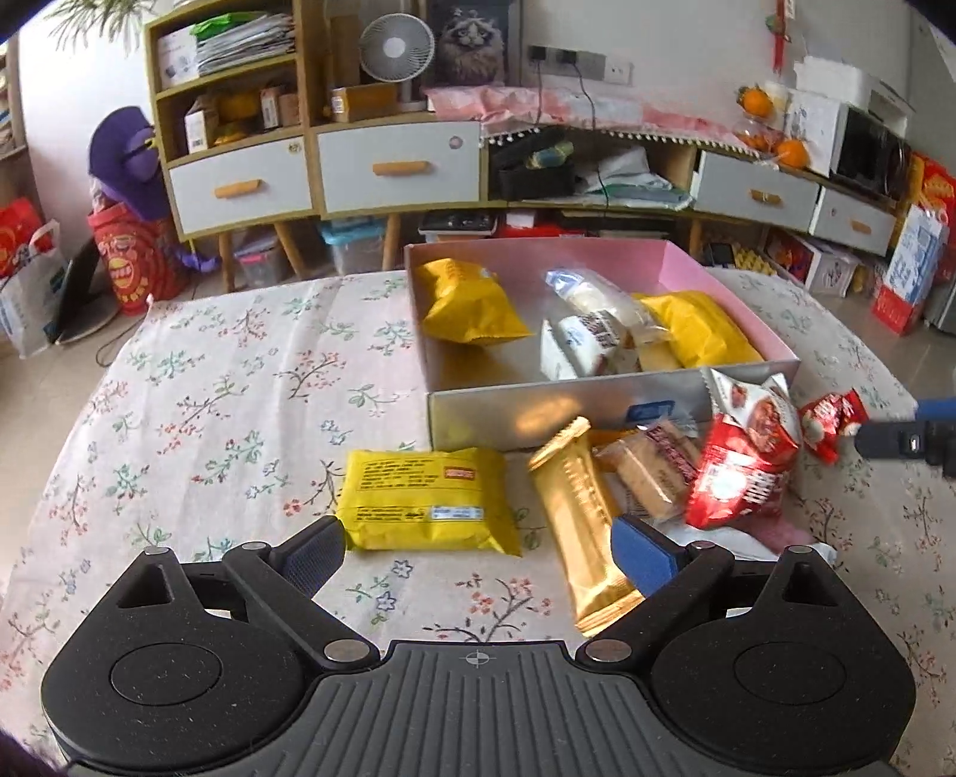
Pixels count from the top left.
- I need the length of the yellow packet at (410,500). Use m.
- 0.080 m
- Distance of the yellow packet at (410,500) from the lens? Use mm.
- 200 mm
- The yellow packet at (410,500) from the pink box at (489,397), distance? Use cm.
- 6.2 cm
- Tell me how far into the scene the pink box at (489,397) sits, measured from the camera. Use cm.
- 21.6 cm
